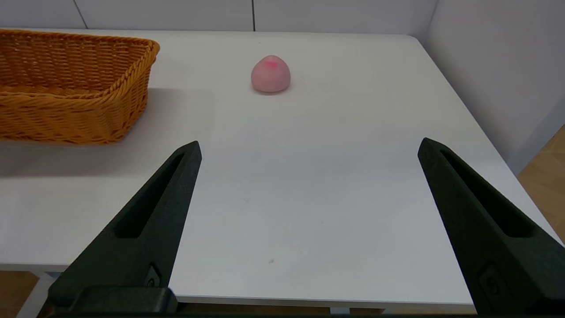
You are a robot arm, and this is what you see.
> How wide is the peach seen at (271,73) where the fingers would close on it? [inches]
about 2.5 in
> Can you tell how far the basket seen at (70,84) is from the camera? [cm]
about 46.9 cm
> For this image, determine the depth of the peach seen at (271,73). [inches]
about 17.8 in
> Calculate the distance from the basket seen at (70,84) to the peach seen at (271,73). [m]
about 0.335 m
